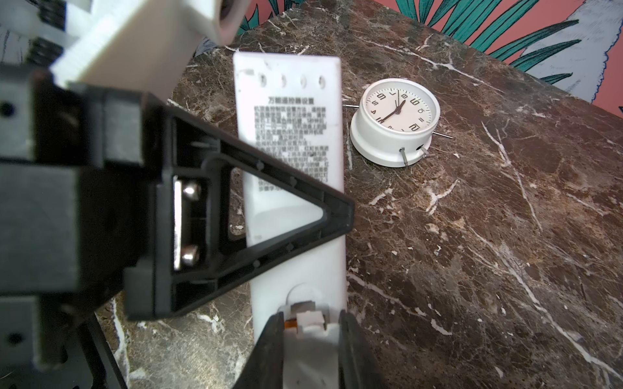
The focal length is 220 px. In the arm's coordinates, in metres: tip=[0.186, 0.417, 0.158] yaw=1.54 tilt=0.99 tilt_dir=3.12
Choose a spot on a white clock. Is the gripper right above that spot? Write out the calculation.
White clock: at (394, 120)
Spot straight below the gripper: (306, 326)
Gap right in the image ≈ 0.115 m
Gap up in the image ≈ 0.225 m
Image right, in the arm's axes = (cos(yaw), sin(yaw)) = (cos(1.54), sin(1.54)) = (0.031, 1.000)
Image up, in the arm's axes = (-sin(yaw), cos(yaw)) = (-1.000, 0.031)
Move = gap right × image right + gap up × image up = 0.115 × (0.031, 1.000) + 0.225 × (-1.000, 0.031) = (-0.221, 0.122) m
Target = tip + move = (0.186, 0.417) + (-0.221, 0.122) = (-0.035, 0.539) m
Distance to move = √((-0.221)² + 0.122²) = 0.252 m
Lined up (within 0.02 m)? 0.252 ≥ 0.02, so no
